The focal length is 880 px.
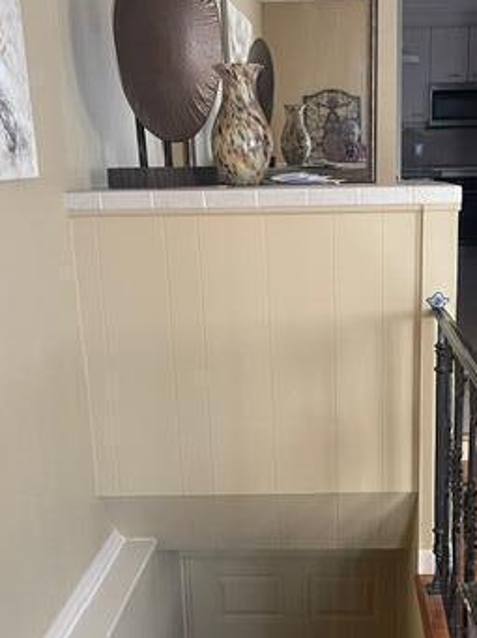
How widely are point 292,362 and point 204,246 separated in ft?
1.29

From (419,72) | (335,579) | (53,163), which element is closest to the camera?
(53,163)

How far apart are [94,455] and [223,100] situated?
106 centimetres

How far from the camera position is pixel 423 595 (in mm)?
2472

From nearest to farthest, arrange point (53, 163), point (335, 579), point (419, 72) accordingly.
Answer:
point (53, 163)
point (335, 579)
point (419, 72)

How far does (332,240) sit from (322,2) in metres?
1.69

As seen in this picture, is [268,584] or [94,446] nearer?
[94,446]

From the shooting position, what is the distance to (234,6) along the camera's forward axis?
3608mm

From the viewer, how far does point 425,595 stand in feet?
8.09

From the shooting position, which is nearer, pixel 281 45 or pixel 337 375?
pixel 337 375

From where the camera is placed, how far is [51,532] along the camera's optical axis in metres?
2.16

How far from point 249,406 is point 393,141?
69.3 inches

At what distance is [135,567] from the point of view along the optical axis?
2637 mm

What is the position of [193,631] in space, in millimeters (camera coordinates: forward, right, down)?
(3436, -184, 1245)

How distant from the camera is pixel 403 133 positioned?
8.50 metres

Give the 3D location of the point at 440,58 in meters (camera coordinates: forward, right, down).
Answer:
(8.22, 1.84, -2.33)

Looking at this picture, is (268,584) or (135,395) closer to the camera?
(135,395)

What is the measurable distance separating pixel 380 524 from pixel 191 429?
650 mm

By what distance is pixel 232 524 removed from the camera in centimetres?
267

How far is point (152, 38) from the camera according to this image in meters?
2.50

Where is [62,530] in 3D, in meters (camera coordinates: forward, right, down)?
(2.25, -0.45, 0.54)

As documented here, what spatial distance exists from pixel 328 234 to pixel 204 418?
62 cm

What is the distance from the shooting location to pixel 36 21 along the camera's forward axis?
218cm
